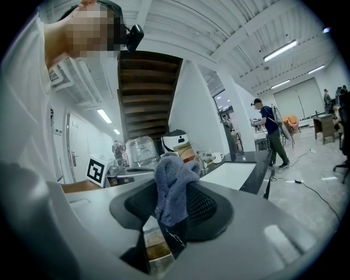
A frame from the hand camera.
Prompt: Where along the depth axis is the point at 153,183, counting from the camera (meters)? Answer in JSON.
Response: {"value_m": 0.09}

Prompt: Could you estimate how far the point at 177,60 is from the camera (meters)? Answer in JSON.
Response: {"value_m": 1.38}

Prompt: the depth at the cloth located at 174,183 (meters)? Answer in JSON.
Response: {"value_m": 0.09}

Prompt: What's the extra depth of the point at 220,86 beyond the point at 195,142 (meters)? Answer in JSON.
Response: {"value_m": 4.10}

Prompt: Is the point at 135,69 or the point at 229,110 the nearer one? Answer in JSON.
Response: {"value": "point at 135,69"}

